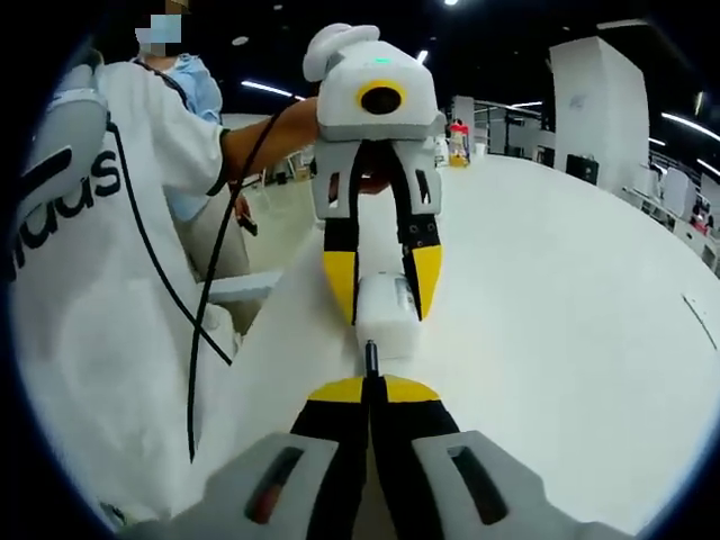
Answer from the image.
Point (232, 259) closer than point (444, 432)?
no
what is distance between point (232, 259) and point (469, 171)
~80.8 centimeters
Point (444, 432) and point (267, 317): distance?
~17.1 centimeters
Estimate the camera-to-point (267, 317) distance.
~18.9 centimeters
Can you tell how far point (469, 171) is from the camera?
~72.6 centimeters
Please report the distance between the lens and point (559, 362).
~12.0 centimeters
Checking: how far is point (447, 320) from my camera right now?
~17.2 centimeters
